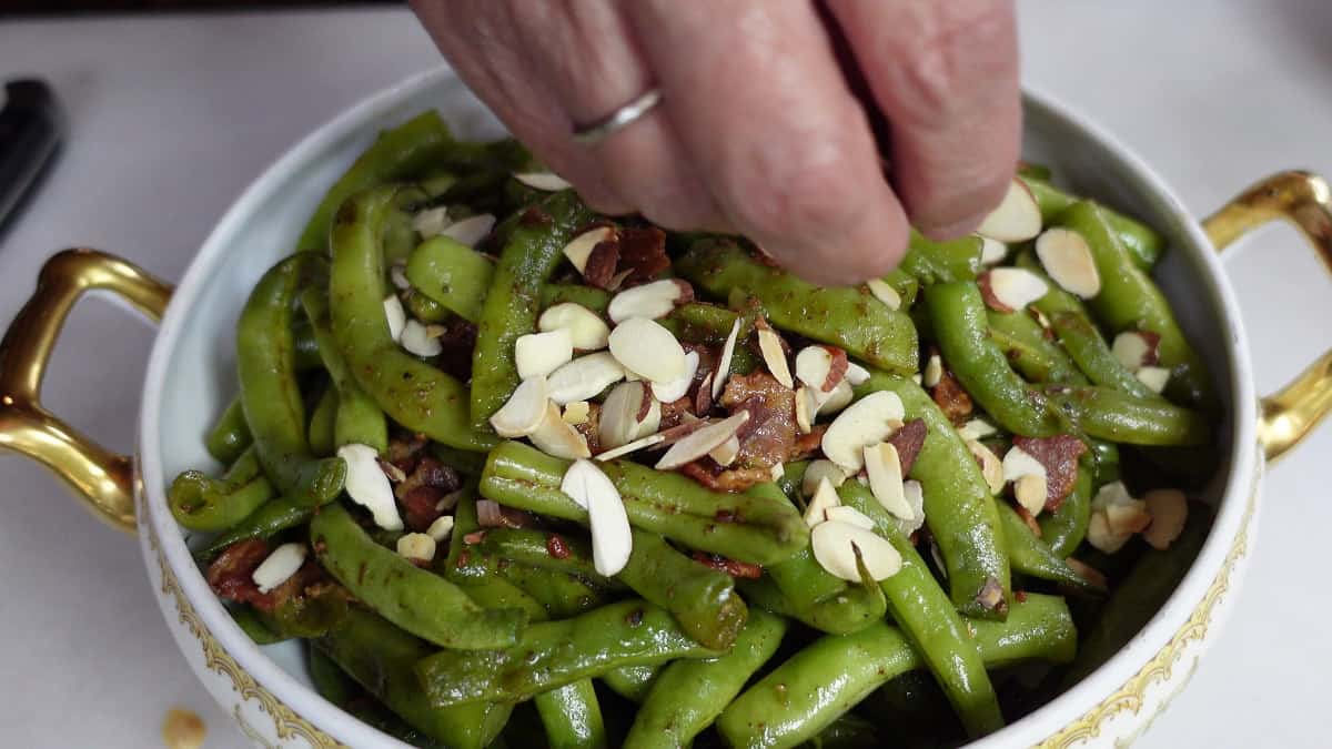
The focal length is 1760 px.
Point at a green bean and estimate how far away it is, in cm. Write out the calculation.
Location: (874, 667)
Opposite edges: (717, 720), (1068, 616)
Apparent size = √((1068 - 717)² + (720 - 616)²) = 366 px
Real size ≈ 7.5 cm
Distance from the camera = focal length × real size / apparent size = 1760 × 7.5 / 366 = 36.1 cm
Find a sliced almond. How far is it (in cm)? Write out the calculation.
Location: (601, 516)
Opposite edges: (579, 459), (621, 569)
Apparent size = √((621 - 579)² + (569 - 459)²) = 118 px
Real size ≈ 2.4 cm
Distance from the camera = focal length × real size / apparent size = 1760 × 2.4 / 118 = 35.8 cm
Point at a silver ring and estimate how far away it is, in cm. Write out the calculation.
Location: (618, 119)
Opposite edges: (575, 141), (661, 93)
Apparent size = √((661 - 575)² + (141 - 93)²) = 98 px
Real size ≈ 1.7 cm
Distance from the camera = focal length × real size / apparent size = 1760 × 1.7 / 98 = 30.5 cm
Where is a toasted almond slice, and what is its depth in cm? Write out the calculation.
Location: (846, 547)
Opposite edges: (810, 537), (900, 567)
Apparent size = √((900 - 810)² + (567 - 537)²) = 95 px
Real size ≈ 1.9 cm
Distance from the camera = focal length × real size / apparent size = 1760 × 1.9 / 95 = 35.2 cm
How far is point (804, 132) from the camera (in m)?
0.289
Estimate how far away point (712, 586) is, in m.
0.345
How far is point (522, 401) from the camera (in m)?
0.365
